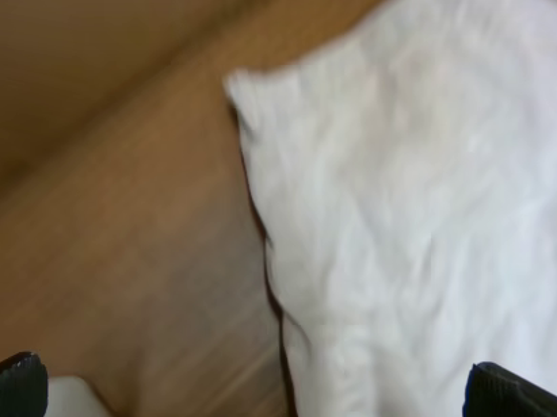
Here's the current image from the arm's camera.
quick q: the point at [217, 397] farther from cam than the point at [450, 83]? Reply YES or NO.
NO.

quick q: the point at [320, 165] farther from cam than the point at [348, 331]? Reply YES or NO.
YES.

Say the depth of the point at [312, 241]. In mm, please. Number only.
231

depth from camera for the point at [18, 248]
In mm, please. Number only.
234

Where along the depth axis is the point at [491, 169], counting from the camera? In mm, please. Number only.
244

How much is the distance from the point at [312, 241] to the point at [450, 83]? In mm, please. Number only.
128

